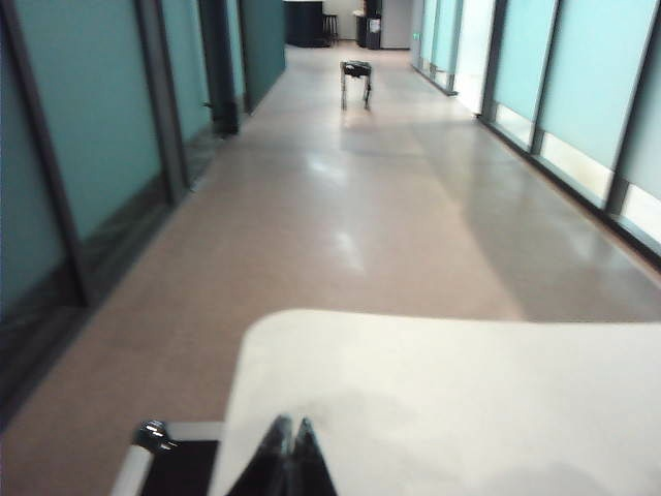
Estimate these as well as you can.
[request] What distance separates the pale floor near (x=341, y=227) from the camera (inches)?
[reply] approx. 76.5 inches
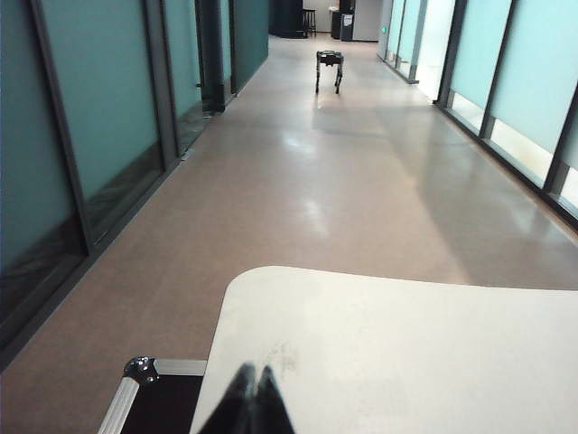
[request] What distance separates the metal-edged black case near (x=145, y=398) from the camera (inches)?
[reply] approx. 20.9 inches
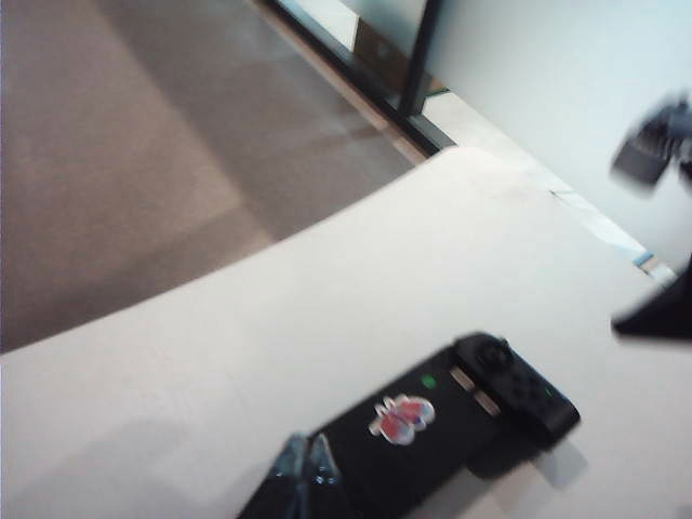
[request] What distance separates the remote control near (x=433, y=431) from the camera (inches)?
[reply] approx. 13.8 inches
